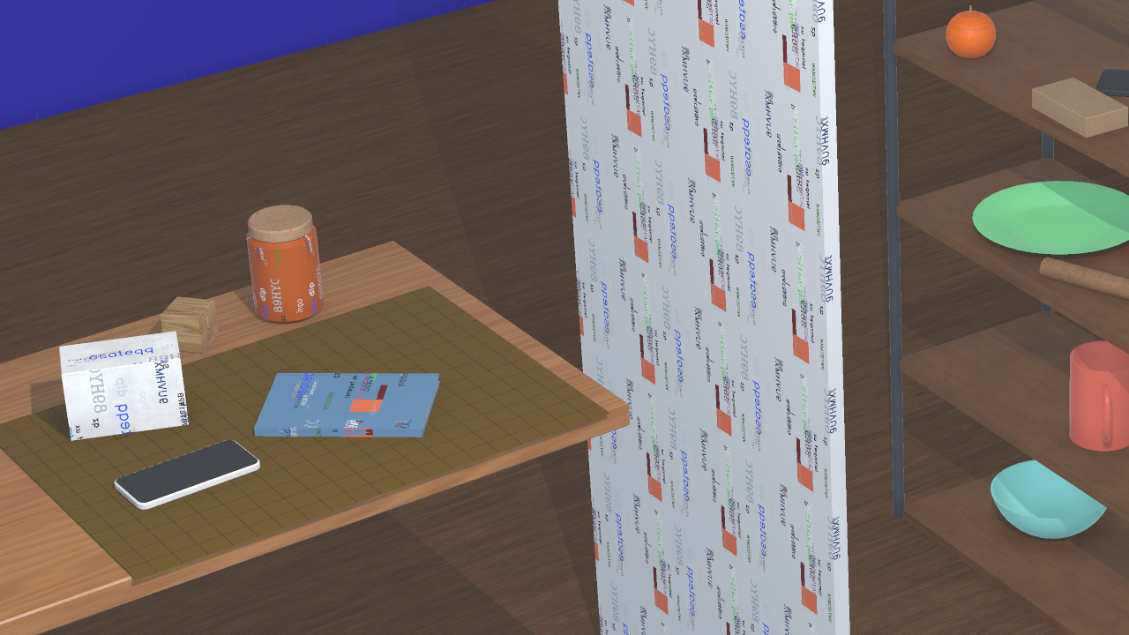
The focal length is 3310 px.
Between the point at (1028, 556) and the jar at (284, 265), the one that lies farther from the camera is the point at (1028, 556).
Between the block at (191, 323) and the point at (203, 294), the one that lies farther from the camera is the point at (203, 294).
Between the book at (347, 405) and the point at (890, 318), the one that lies farther from the camera is the point at (890, 318).
Between the point at (77, 218) and the point at (70, 384), the one that lies farther from the camera is the point at (77, 218).
